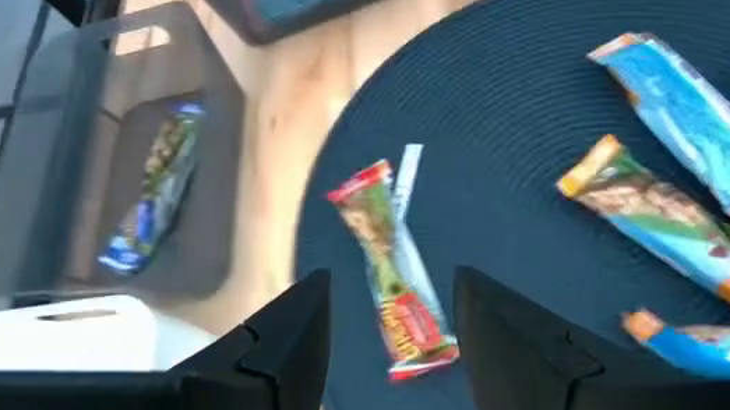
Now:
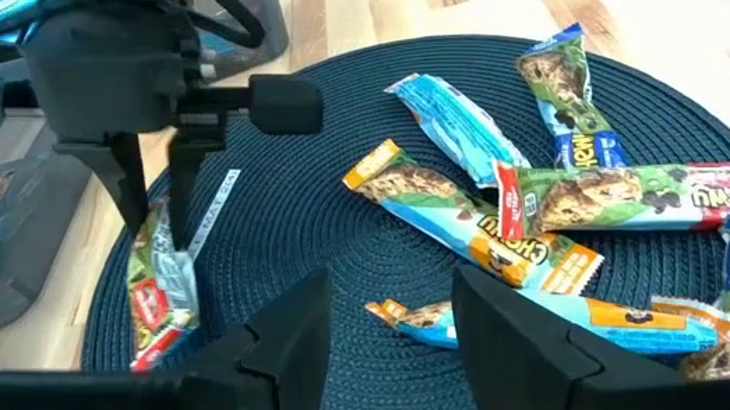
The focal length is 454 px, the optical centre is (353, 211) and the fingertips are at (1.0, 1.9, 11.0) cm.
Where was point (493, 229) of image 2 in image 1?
out of view
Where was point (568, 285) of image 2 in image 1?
out of view
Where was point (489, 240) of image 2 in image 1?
out of view
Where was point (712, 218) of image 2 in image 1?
out of view
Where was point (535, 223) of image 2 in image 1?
out of view
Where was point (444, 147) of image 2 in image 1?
[675, 148]
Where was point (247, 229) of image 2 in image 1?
[447, 223]
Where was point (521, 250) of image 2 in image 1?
out of view
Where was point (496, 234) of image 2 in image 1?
out of view
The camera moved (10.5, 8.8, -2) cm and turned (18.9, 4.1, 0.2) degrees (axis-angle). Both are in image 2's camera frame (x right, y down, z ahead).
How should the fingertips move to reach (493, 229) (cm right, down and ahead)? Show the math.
In image 1: out of view, so can't triangulate
Estimated depth ≈ 22.1 cm
Right of the camera = (x − centre x) × depth ÷ focal length = (493 − 353) × 22.1 ÷ 454 = 6.8 cm
Down from the camera = (y − centre y) × depth ÷ focal length = (229 − 211) × 22.1 ÷ 454 = 0.9 cm
From the fingertips = (right, down, depth) − fingertips = (6.8, 0.9, 22.1) − (1.0, 1.9, 11.0) = (5.8, -1.0, 11.1) cm
Between the fingers? no
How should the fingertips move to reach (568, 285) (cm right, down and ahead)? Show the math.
In image 1: out of view, so can't triangulate
Estimated depth ≈ 20.2 cm
Right of the camera = (x − centre x) × depth ÷ focal length = (568 − 353) × 20.2 ÷ 454 = 9.6 cm
Down from the camera = (y − centre y) × depth ÷ focal length = (285 − 211) × 20.2 ÷ 454 = 3.3 cm
From the fingertips = (right, down, depth) − fingertips = (9.6, 3.3, 20.2) − (1.0, 1.9, 11.0) = (8.6, 1.4, 9.2) cm
Between the fingers? no
